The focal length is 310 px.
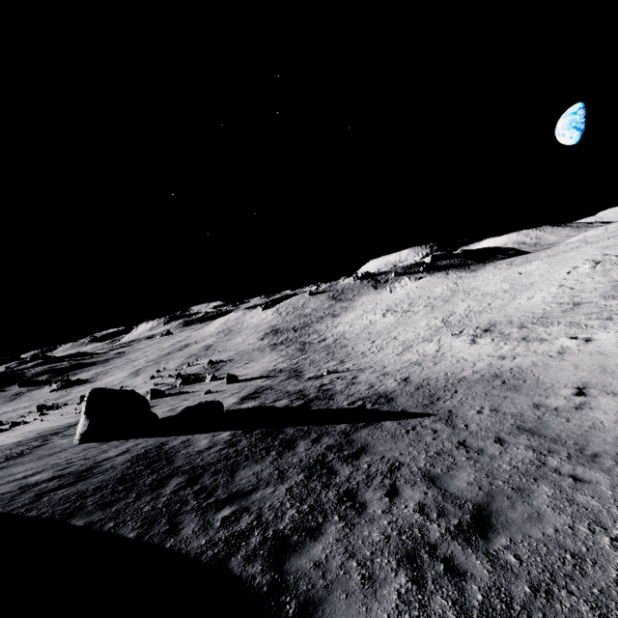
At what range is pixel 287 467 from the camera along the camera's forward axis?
30.8 ft

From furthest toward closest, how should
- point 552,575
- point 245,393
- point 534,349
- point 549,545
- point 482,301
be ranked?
point 482,301 → point 245,393 → point 534,349 → point 549,545 → point 552,575

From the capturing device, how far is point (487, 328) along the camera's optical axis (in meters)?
28.8

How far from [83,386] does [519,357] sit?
9183 centimetres

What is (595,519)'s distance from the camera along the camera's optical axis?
5805 mm

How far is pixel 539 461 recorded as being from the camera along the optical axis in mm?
7922

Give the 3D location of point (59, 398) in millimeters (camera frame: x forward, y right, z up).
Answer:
(65438, -52861, -18916)

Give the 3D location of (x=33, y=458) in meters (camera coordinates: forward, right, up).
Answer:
(13.38, -11.93, -6.46)

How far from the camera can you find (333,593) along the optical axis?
4.96 meters

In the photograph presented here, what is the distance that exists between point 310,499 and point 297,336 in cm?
5928

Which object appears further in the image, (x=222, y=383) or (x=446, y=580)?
(x=222, y=383)

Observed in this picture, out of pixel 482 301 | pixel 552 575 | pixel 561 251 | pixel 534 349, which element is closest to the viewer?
pixel 552 575

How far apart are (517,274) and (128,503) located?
165ft

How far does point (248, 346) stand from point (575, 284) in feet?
189

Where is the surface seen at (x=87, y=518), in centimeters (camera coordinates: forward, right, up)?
(774, -555, -524)

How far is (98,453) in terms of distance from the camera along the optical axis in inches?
506

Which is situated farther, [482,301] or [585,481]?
[482,301]

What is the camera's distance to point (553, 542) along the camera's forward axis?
17.7ft

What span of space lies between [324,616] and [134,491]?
678 centimetres

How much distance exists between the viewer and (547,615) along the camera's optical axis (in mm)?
4219

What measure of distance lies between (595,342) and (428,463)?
14.3 metres

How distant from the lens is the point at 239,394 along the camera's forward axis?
2352 cm

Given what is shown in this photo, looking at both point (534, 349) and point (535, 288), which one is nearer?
point (534, 349)
